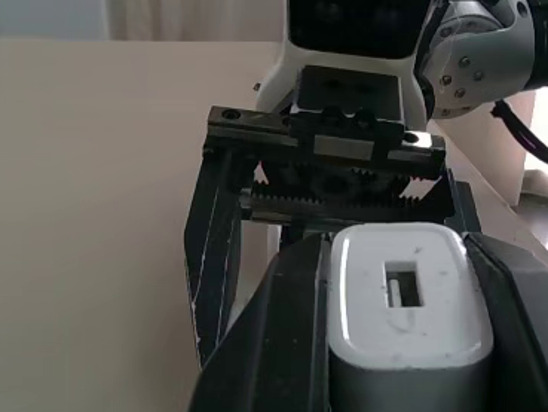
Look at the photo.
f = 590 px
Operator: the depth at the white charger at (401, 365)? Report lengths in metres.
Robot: 0.070 m
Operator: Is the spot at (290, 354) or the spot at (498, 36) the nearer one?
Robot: the spot at (290, 354)
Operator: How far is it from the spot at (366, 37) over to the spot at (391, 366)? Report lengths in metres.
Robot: 0.129 m
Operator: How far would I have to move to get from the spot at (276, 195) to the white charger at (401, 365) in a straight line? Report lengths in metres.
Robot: 0.135 m
